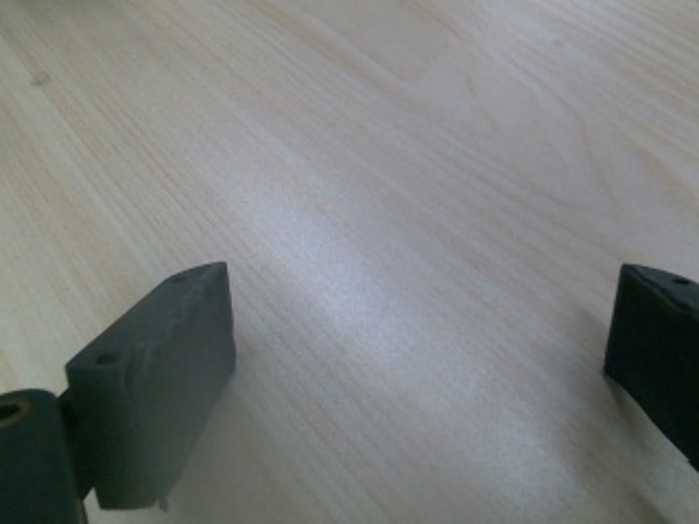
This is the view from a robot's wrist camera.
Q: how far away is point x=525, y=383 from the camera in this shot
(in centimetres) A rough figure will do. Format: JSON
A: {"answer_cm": 10}
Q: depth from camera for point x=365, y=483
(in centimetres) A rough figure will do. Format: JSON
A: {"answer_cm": 9}
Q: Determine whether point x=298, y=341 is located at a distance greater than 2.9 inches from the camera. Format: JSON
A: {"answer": true}
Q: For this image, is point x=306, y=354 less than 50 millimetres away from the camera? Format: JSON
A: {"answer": false}
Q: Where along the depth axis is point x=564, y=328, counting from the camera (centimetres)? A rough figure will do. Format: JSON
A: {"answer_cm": 10}
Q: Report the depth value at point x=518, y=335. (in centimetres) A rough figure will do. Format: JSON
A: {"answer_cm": 10}
